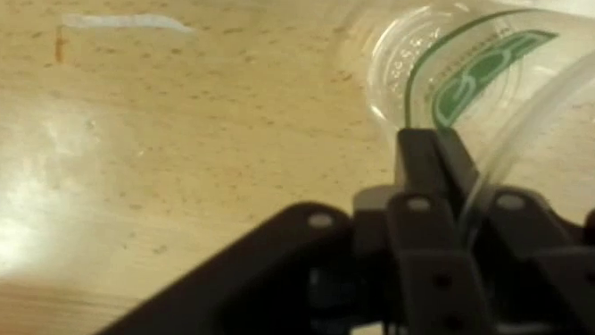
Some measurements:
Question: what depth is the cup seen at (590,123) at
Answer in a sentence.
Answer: The cup seen at (590,123) sits 25 cm from the camera.

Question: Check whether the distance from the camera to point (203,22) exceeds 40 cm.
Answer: No

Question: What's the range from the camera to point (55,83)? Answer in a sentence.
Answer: The depth at point (55,83) is 23 cm.

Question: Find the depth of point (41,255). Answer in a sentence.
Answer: Looking through the camera, point (41,255) is about 27 cm away.

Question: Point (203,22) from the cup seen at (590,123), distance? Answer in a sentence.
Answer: The distance separating point (203,22) and the cup seen at (590,123) is roughly 15 cm.

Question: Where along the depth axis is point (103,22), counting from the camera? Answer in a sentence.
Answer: Point (103,22) is at a depth of 22 cm.

